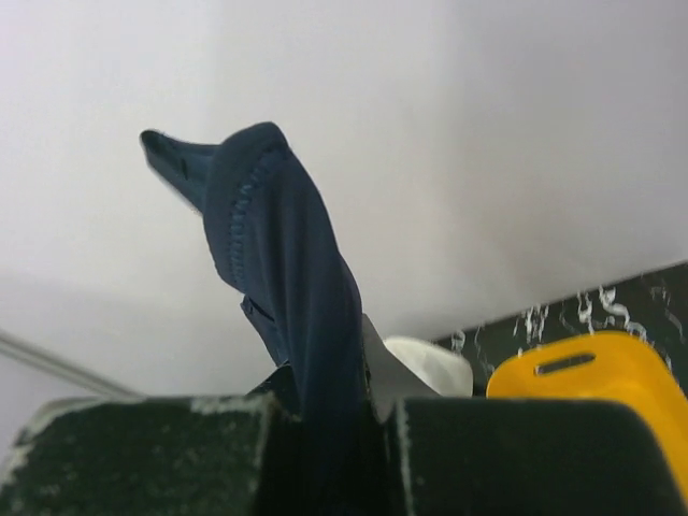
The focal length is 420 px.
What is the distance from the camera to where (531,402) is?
3.3 cm

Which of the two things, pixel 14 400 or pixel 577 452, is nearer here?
pixel 577 452

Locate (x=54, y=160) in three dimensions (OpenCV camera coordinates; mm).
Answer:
(-367, -127, 520)

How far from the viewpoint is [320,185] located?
540 mm

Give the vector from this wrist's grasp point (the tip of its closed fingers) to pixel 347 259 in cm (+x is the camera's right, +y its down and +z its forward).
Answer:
(0.1, -2.4, 50.1)

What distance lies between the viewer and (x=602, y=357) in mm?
559

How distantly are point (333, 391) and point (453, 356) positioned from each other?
607 mm

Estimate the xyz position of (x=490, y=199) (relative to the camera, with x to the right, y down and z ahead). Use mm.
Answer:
(187, -83, 552)

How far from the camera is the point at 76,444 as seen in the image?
0.102 ft

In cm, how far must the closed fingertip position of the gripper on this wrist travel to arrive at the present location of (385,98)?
36.0

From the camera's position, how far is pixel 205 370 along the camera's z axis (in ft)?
3.125

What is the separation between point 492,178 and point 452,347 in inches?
14.35

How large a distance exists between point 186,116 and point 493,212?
40.4 centimetres

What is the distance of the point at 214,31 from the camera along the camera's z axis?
15.98 inches

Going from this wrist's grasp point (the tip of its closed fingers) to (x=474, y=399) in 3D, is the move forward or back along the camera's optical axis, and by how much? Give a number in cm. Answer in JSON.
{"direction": "back", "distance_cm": 11.6}

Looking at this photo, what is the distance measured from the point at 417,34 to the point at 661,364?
44.3cm

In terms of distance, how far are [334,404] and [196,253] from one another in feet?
2.032

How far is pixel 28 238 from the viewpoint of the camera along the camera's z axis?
62.3 cm

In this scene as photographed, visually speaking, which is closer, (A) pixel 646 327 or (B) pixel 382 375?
(B) pixel 382 375

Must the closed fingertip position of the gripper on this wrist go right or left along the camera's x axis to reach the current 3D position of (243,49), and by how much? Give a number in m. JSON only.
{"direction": "left", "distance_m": 0.103}

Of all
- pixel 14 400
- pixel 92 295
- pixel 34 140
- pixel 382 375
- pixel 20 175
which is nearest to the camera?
pixel 382 375

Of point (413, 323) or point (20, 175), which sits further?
point (413, 323)

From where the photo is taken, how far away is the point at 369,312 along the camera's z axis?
0.762 m

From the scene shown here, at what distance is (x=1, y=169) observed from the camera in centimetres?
53.1

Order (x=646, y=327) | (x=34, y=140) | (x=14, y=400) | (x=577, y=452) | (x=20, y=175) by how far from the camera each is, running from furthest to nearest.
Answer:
(x=14, y=400), (x=646, y=327), (x=20, y=175), (x=34, y=140), (x=577, y=452)

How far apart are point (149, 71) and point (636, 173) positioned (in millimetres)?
578

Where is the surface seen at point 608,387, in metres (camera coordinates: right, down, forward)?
(0.363, 0.174, 0.580)
